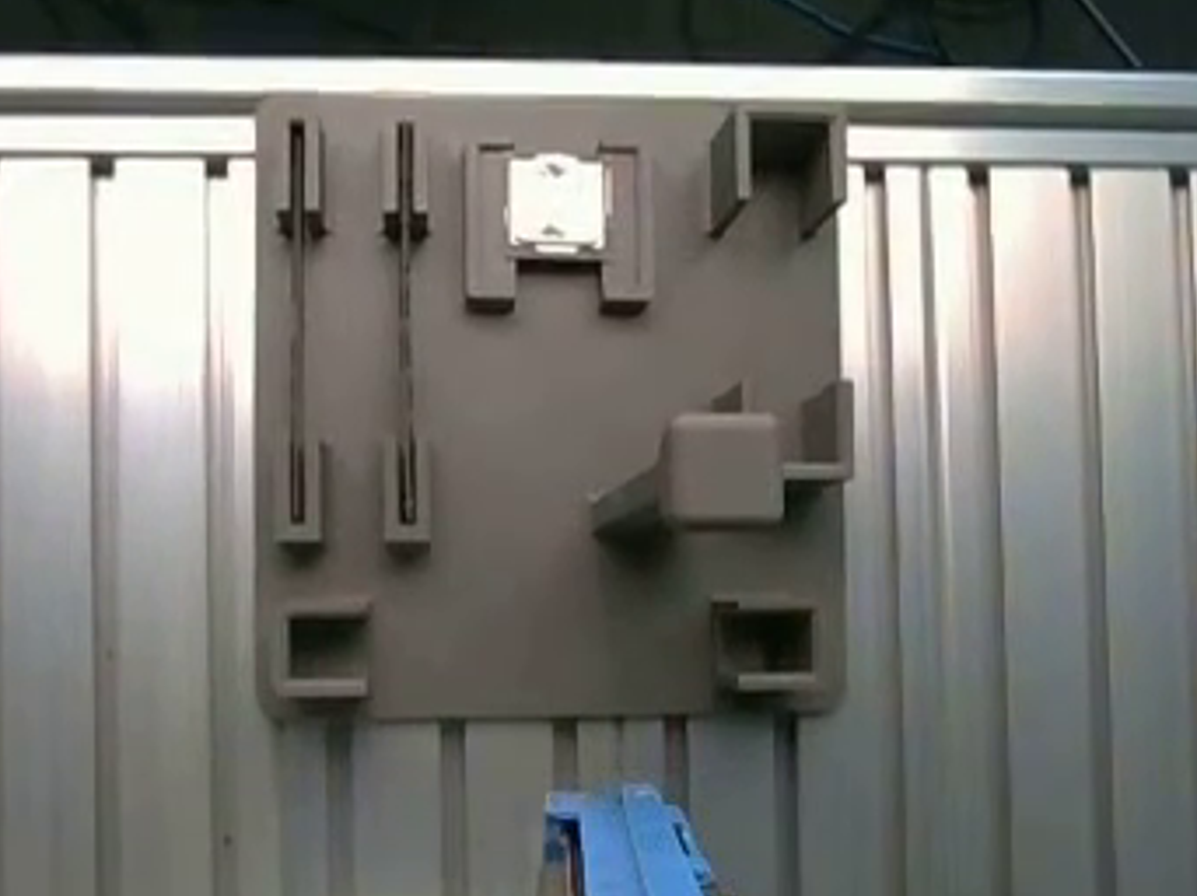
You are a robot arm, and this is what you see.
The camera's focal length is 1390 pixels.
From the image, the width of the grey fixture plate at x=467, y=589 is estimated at 200 millimeters.
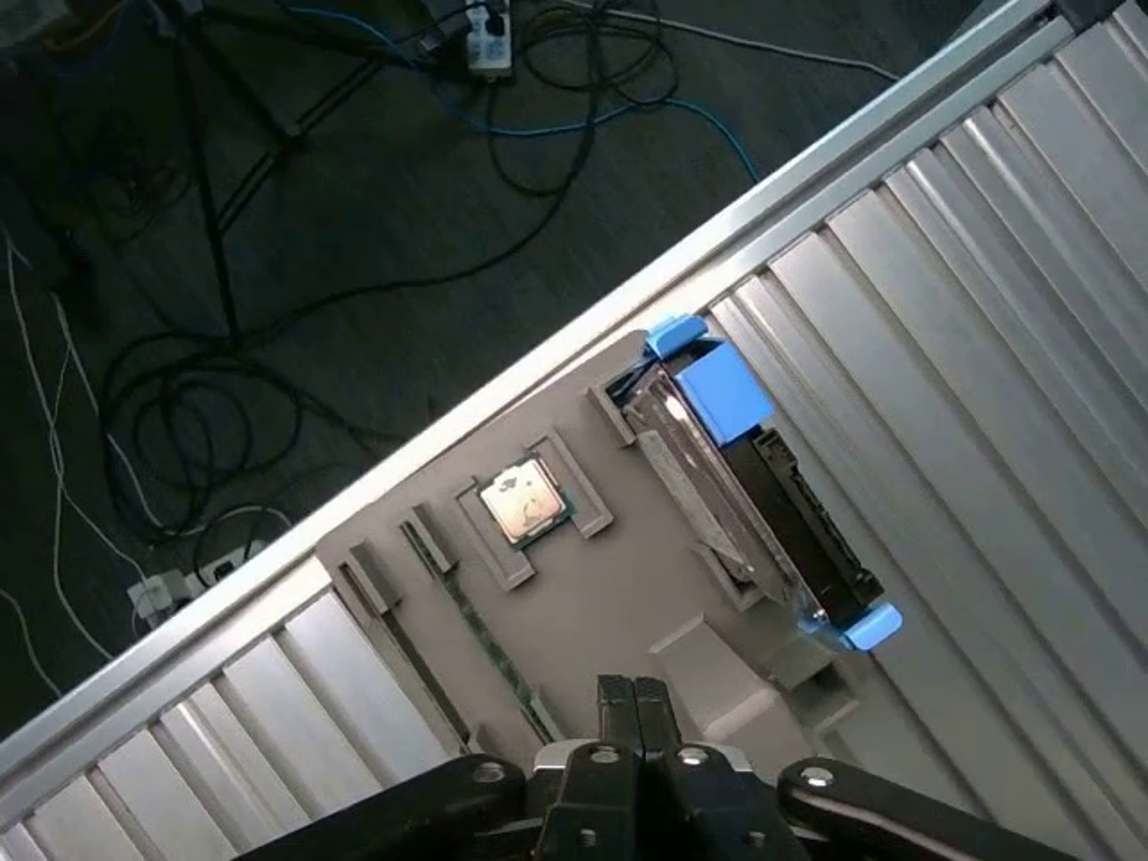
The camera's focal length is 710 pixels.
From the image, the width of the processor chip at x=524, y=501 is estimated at 35 millimeters.
